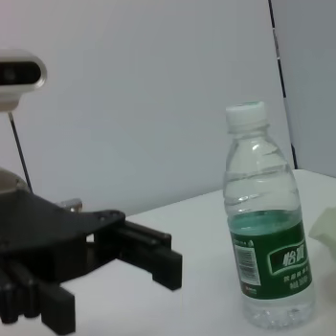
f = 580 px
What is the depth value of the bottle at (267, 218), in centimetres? I'd say 44.2 centimetres.
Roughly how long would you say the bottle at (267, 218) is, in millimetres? My estimate is 178 millimetres.
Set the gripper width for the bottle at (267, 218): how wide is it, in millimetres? I'd say 58 millimetres.
